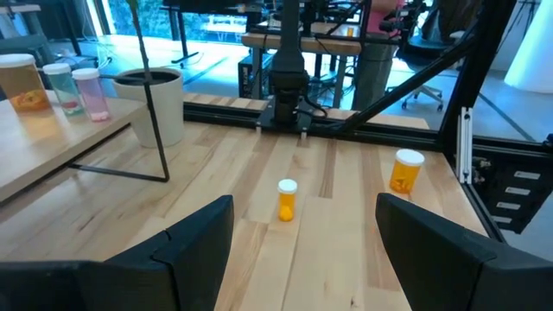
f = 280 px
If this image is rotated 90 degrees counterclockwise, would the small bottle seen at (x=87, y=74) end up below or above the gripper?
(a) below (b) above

a

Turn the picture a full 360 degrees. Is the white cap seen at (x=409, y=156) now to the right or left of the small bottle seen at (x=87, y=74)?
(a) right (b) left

a

